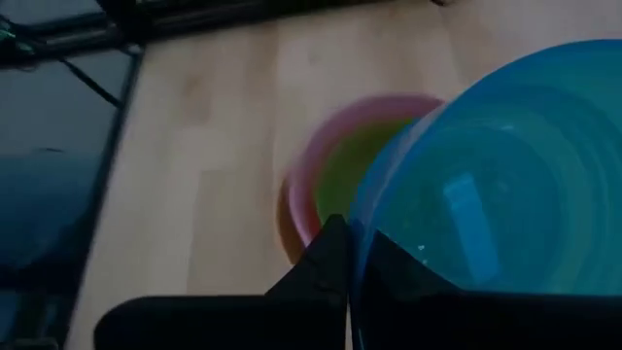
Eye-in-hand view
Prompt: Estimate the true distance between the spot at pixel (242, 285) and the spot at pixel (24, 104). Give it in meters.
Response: 0.465

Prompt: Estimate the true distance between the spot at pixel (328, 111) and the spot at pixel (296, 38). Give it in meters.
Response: 0.137

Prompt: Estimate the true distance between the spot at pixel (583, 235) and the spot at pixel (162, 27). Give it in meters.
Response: 0.543

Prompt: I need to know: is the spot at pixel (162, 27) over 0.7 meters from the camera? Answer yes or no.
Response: no

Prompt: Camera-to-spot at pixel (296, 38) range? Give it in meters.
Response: 0.433

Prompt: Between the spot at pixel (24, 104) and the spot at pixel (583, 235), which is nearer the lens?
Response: spot at pixel (583, 235)

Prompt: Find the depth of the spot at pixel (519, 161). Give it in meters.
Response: 0.135

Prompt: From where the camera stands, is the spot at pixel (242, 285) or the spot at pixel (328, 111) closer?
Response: spot at pixel (242, 285)

